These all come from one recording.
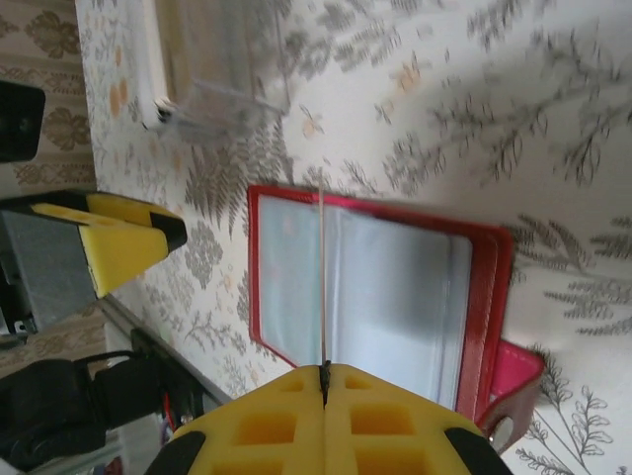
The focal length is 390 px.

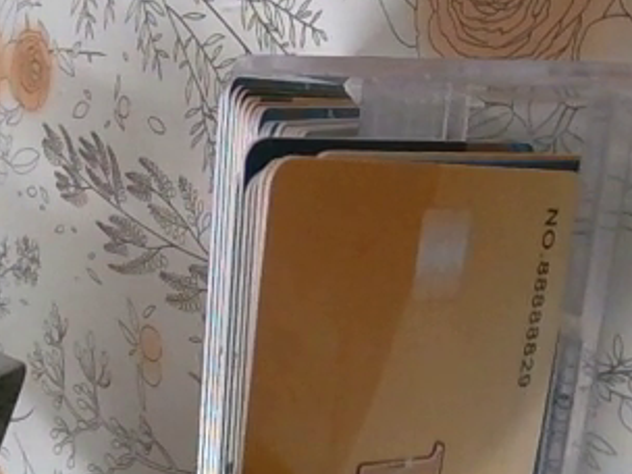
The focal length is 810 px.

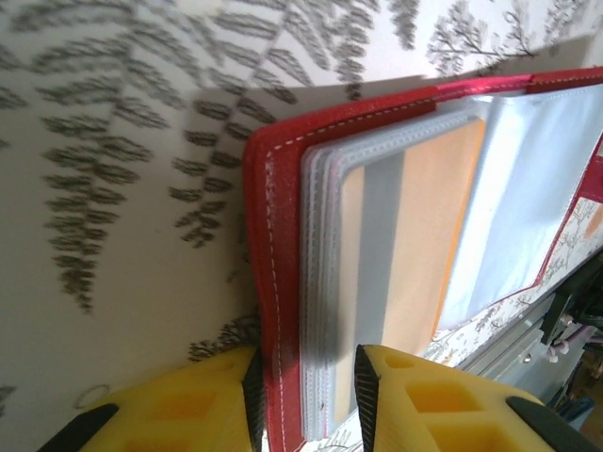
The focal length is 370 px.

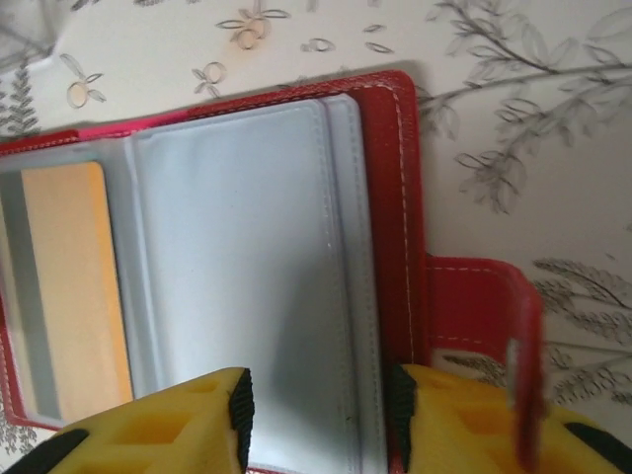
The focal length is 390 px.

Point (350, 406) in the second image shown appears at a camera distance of 3.6 inches.
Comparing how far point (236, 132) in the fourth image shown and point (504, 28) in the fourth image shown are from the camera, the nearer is point (504, 28) in the fourth image shown.
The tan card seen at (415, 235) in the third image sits 3.8 inches from the camera.
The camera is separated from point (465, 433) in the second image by 4.1 inches.
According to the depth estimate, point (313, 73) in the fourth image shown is 3.6 inches from the camera.
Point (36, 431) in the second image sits 11.2 inches from the camera.
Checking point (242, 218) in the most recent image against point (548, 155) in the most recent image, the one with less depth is point (548, 155) in the most recent image.
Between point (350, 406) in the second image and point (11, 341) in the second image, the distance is 9.1 inches.
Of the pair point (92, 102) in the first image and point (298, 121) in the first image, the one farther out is point (92, 102) in the first image.
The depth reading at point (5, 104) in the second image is 11.0 inches.
